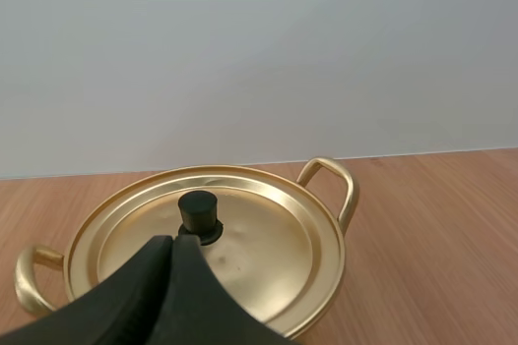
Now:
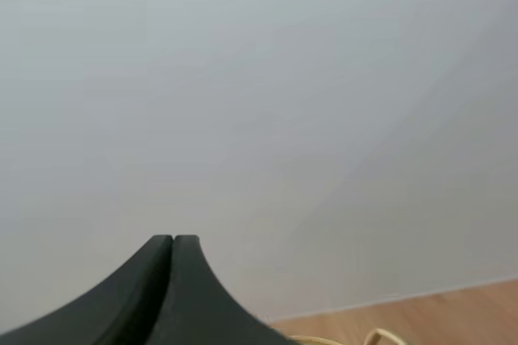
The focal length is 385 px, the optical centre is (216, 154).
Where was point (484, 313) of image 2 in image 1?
[414, 176]
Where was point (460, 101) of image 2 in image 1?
out of view
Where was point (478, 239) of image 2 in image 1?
[428, 107]
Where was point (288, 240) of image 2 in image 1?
[234, 77]
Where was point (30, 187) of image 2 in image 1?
out of view
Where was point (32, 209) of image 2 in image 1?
out of view
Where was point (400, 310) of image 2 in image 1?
hidden
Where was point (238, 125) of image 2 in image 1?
out of view
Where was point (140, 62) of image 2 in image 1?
out of view
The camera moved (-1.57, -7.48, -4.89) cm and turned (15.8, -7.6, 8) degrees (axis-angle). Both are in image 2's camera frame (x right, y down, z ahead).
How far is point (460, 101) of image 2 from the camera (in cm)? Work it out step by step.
Match in image 1: out of view, so can't triangulate
Depth ≈ 40.3 cm
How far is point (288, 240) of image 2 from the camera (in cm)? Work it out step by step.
Match in image 1: (234, 77)
Lens distortion: small
Without the rotation = (234, 77) rotated by (-15.8, 7.6, -8) degrees = (282, 178)
Parallax in y = 178 - 240 = -62 px
Pixels from centre = 178 - 154 = 24 px
Depth = (focal length × move down - pixels from centre × move ahead) / parallax = (385 × (-7.48) - 24 × (-4.89)) / (-62) = (-2879.8 - (-117.36)) / (-62) = -2762.44 / (-62) = 44.6 cm
